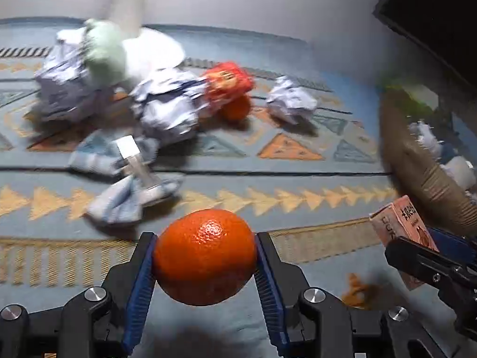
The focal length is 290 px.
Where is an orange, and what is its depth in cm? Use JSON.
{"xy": [205, 253], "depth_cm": 9.3}
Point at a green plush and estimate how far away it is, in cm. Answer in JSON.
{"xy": [103, 50], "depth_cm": 18.0}
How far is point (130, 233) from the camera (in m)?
0.174
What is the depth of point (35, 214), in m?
0.161
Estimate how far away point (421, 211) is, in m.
0.275
